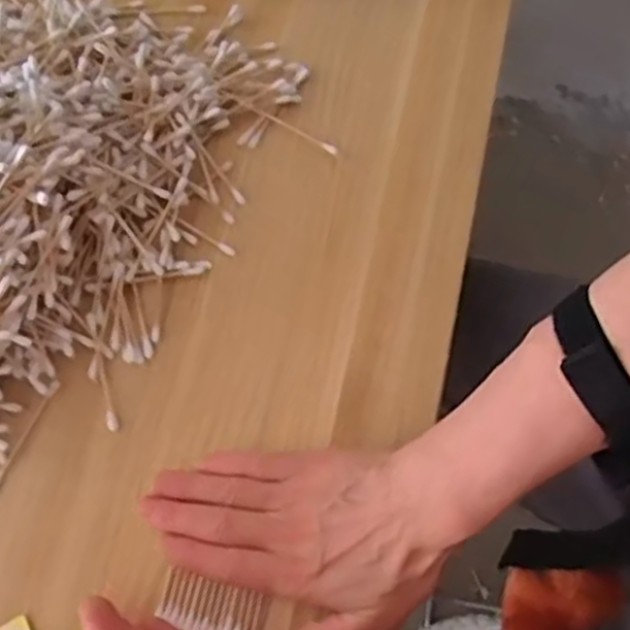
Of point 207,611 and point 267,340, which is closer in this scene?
point 207,611

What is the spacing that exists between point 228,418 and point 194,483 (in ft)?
0.141

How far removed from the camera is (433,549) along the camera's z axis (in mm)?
373

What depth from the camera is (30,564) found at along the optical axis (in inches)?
16.35

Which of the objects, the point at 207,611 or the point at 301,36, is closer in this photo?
the point at 207,611

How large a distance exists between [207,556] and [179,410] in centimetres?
8.4

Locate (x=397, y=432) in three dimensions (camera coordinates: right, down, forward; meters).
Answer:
(0.047, 0.066, 0.437)

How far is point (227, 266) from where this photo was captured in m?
0.464

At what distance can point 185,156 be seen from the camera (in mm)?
472

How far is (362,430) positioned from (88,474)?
0.152m

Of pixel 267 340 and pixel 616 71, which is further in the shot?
pixel 616 71

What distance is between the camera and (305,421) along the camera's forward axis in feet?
1.447

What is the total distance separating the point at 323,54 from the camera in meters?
0.510

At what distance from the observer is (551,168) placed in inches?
35.66

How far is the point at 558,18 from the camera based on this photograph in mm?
759

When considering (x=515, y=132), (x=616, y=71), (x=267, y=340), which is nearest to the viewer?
(x=267, y=340)

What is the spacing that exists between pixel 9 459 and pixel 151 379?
8.6cm

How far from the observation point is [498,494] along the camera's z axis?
354 millimetres

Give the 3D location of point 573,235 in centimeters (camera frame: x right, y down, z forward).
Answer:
(30.1, -9.2, 90.0)

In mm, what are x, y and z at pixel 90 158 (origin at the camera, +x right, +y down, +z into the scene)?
(-125, -88, 443)

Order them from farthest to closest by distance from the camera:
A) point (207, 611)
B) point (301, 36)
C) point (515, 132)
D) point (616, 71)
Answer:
point (515, 132) → point (616, 71) → point (301, 36) → point (207, 611)

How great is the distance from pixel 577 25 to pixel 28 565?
67.1 cm
